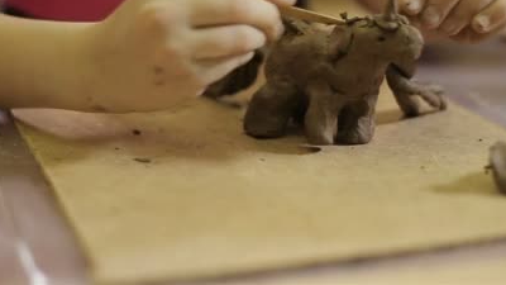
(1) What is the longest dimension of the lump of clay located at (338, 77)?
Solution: 9.0 cm.
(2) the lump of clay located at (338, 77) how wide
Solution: 5.9 cm.
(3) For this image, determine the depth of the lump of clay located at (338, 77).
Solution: 63.6 cm.
